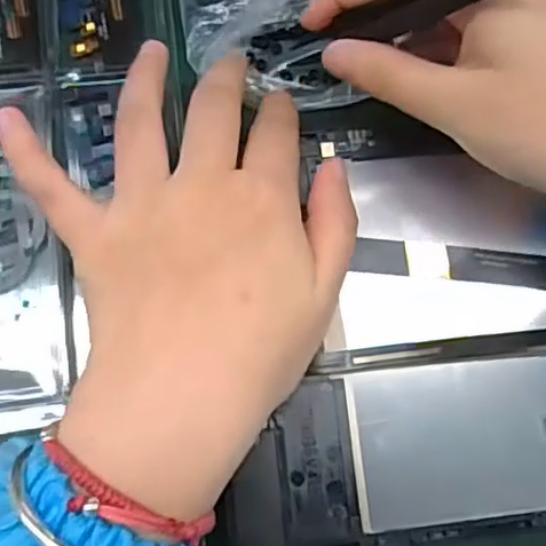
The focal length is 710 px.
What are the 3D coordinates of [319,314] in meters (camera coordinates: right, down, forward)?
(0.015, 0.013, 0.224)

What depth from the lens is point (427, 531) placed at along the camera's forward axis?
24.7cm

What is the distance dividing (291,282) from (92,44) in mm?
145

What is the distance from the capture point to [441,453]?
0.252 meters

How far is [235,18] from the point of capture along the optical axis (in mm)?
288

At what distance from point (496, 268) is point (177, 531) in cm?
14.7

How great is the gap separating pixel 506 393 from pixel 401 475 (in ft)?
0.157

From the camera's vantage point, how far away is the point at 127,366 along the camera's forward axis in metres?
0.202

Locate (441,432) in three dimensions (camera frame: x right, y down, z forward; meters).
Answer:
(0.059, 0.055, 0.254)

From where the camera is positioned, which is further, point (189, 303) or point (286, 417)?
point (286, 417)

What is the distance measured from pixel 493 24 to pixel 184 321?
127 millimetres

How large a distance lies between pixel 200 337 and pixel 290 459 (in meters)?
0.068

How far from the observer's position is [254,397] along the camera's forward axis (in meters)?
0.210

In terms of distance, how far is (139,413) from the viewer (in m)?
0.198

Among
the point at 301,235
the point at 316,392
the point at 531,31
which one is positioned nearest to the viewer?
the point at 531,31

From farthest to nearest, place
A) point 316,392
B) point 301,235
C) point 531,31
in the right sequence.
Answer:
point 316,392 > point 301,235 > point 531,31

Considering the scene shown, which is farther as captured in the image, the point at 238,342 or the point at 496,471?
the point at 496,471

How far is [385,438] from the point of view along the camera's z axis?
251 millimetres

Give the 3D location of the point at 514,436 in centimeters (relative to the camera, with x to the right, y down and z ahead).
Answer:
(8.5, 5.7, 25.3)

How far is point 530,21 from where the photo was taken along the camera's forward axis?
0.200 meters

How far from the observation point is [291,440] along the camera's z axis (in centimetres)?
24.7

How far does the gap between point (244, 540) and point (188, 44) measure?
0.624 feet
